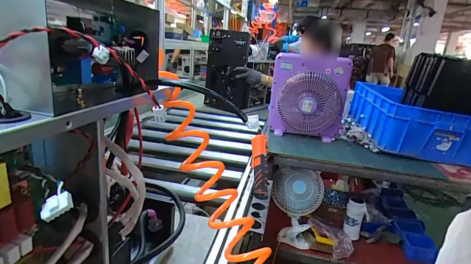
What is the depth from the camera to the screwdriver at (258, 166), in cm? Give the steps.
Opposite edges: (259, 134), (260, 199)
Real size parallel to the image plane: about 19.7 cm
Size in the image = sqrt((260 - 259)^2 + (199 - 134)^2) = 65 px
Focal length: about 290 px
Distance from the camera = focal length * real size / size in the image = 290 * 19.7 / 65 = 87.9 cm
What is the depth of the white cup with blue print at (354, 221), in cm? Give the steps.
Opposite edges: (361, 199), (351, 240)
Real size parallel to the image plane: about 18.5 cm
Size in the image = sqrt((361 - 351)^2 + (240 - 199)^2) = 42 px
Distance from the camera = focal length * real size / size in the image = 290 * 18.5 / 42 = 127.7 cm
